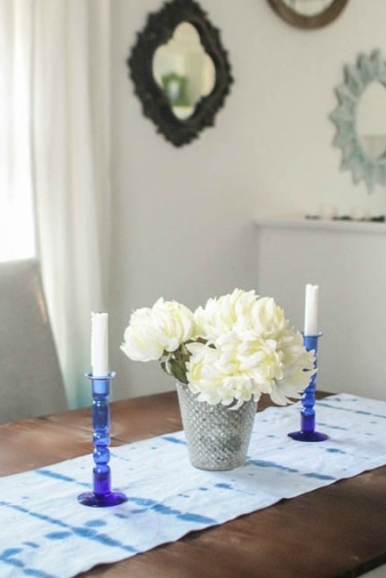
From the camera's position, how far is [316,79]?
472 centimetres

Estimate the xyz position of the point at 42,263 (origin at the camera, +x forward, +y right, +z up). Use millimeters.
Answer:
(3575, -489, 82)

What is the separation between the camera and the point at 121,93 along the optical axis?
3.87m

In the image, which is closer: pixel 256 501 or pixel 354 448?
pixel 256 501

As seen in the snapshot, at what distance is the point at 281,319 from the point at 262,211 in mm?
2590

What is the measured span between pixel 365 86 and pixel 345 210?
1.87 feet

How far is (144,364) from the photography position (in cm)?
404

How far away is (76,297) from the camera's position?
143 inches

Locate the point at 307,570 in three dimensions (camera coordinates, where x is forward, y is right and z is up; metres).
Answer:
(1.59, 0.17, -0.41)

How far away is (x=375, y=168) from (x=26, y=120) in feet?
6.96

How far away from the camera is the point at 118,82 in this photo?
12.7 feet

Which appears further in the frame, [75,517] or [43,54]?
[43,54]

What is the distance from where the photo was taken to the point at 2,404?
2814mm

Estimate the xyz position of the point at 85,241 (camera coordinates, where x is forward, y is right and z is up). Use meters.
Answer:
(3.64, -0.35, 0.16)

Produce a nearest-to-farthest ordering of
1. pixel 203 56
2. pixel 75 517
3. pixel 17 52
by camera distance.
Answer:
1. pixel 75 517
2. pixel 17 52
3. pixel 203 56

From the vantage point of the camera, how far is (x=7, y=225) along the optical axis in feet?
11.4

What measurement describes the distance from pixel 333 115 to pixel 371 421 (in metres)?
2.54

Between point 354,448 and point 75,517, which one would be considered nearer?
point 75,517

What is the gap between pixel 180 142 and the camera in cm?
410

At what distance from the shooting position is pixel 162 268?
4.12 meters

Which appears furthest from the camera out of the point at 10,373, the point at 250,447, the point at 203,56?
the point at 203,56

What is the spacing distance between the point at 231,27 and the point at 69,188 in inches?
43.8

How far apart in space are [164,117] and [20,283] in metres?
1.30
